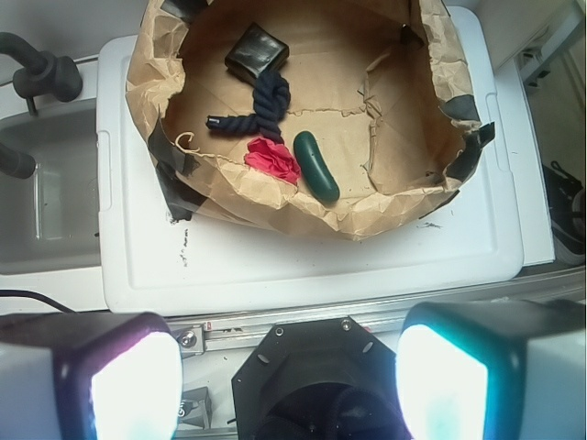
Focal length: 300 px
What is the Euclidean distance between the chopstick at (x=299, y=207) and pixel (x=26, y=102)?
No chopstick in this image.

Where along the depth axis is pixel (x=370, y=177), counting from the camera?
About 28.8 cm.

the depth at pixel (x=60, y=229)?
About 29.1 cm.

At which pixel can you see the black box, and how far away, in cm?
(x=256, y=51), 27.7 cm

